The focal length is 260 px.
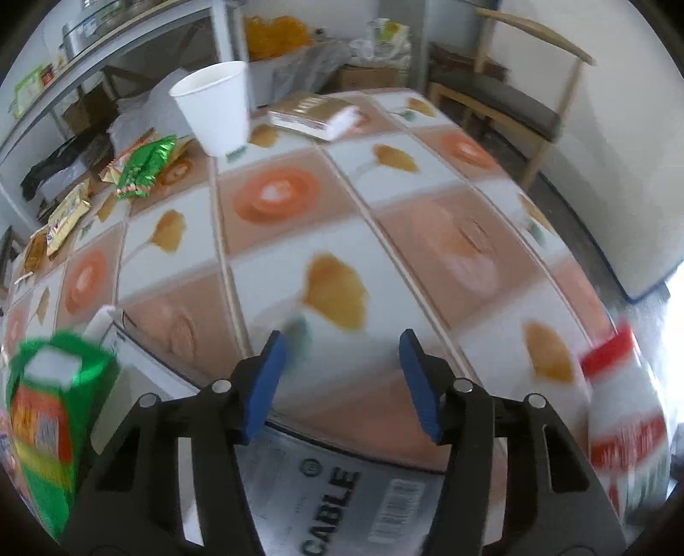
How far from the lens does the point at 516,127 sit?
1.623ft

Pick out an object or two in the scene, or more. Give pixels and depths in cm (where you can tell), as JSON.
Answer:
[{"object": "wooden chair", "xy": [513, 98], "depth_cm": 54.3}, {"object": "white paper cup", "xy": [214, 107], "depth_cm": 17.5}, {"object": "flat gold packet", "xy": [316, 113], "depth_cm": 21.6}, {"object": "green carton", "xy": [43, 410]}, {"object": "table", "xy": [385, 239], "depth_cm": 16.5}]

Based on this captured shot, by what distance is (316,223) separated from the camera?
173mm

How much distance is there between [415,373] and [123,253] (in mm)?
231

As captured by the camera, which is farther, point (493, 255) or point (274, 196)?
point (274, 196)

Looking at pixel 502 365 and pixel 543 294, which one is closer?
pixel 502 365

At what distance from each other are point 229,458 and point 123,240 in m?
0.223

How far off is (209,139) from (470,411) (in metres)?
0.278

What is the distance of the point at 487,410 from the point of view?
0.062 metres

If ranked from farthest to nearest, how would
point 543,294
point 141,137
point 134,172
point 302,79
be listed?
point 302,79, point 141,137, point 134,172, point 543,294

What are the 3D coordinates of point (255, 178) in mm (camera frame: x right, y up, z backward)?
(-75, 79, -203)

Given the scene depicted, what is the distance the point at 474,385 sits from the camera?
0.074 meters

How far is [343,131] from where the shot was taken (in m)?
0.238

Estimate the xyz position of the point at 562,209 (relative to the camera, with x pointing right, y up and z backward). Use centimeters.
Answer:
(102.4, 29.6, -88.4)

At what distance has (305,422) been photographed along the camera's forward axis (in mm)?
108

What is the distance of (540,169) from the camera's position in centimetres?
97.6

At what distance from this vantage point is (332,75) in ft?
3.151

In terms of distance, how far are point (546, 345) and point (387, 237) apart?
0.413ft
